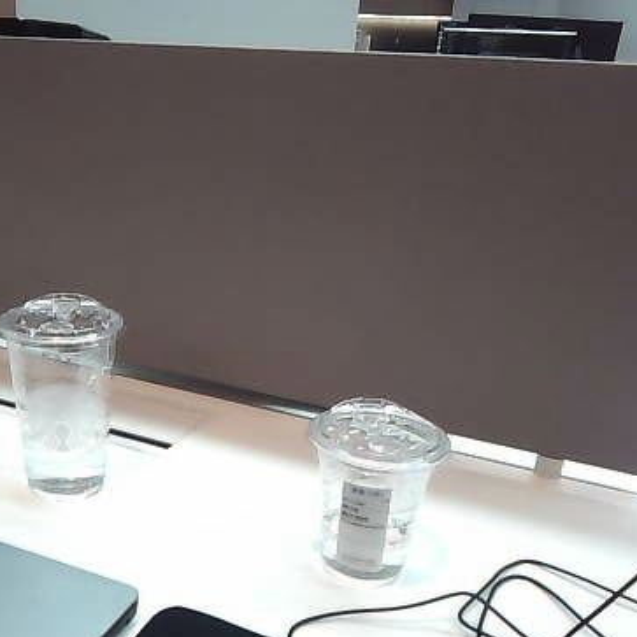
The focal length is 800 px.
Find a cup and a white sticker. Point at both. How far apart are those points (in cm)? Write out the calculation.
Cup: at (381, 451), depth ≈ 51.7 cm
White sticker: at (362, 527), depth ≈ 53.3 cm
Offset across the image ≈ 5.2 cm
Depth offset = 53.3 - 51.7 = 1.6 cm
Distance = sqrt(offset across the image^2 + depth offset^2) = sqrt(5.2^2 + 1.6^2) = 5.4 cm
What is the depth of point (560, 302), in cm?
65.8
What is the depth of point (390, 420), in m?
0.551
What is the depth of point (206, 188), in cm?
76.0
